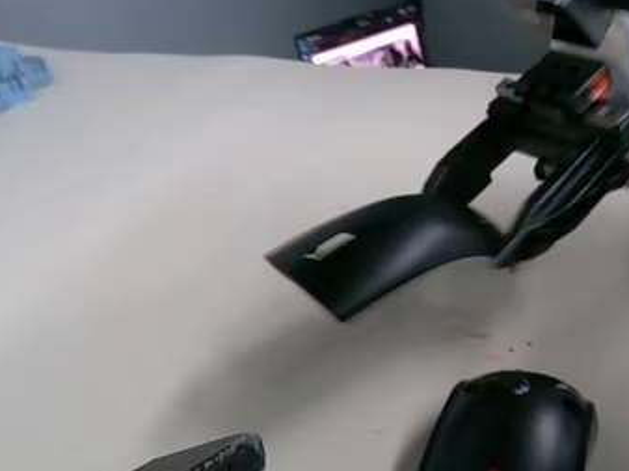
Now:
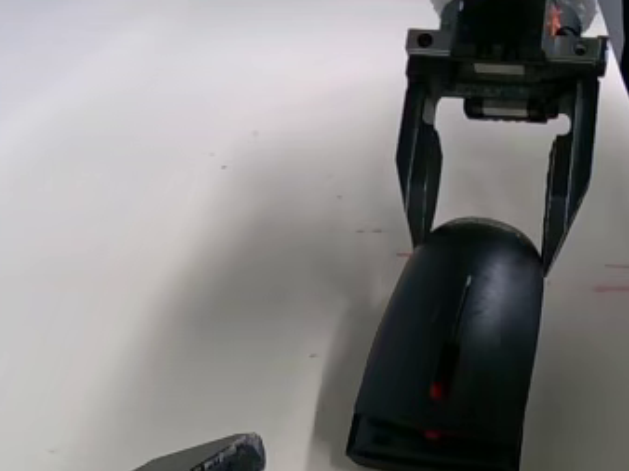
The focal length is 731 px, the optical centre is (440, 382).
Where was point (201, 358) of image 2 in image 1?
[273, 427]
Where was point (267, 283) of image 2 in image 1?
[341, 357]
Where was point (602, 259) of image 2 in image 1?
out of view
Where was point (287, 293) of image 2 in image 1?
[359, 367]
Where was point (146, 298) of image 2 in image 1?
[227, 365]
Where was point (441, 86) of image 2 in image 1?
moved
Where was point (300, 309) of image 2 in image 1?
[370, 384]
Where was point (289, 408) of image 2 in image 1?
out of view
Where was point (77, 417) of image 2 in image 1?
out of view
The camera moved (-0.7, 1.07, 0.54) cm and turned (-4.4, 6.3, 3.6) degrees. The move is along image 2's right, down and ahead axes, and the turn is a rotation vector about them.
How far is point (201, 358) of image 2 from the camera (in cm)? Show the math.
In image 1: (273, 427)
Lens distortion: small
Corrected for the turn = (273, 427) rotated by (4.4, -6.3, -3.6) degrees = (188, 385)
Shift in y = 385 - 358 = 27 px
Pixels from centre = 385 - 382 = 3 px
Depth = (focal length * move down - pixels from centre * move ahead) / shift = (731 * 1.07 - 3 * 0.54) / 27 = (782.17 - 1.62) / 27 = 780.55 / 27 = 28.9 cm
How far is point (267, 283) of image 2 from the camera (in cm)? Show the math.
In image 1: (341, 357)
Lens distortion: small
Corrected for the turn = (341, 357) rotated by (4.4, -6.3, -3.6) degrees = (254, 308)
Shift in y = 308 - 283 = 25 px
Pixels from centre = 308 - 382 = -74 px
Depth = (focal length * move down - pixels from centre * move ahead) / shift = (731 * 1.07 - (-74) * 0.54) / 25 = (782.17 - (-39.96)) / 25 = 822.13 / 25 = 32.9 cm
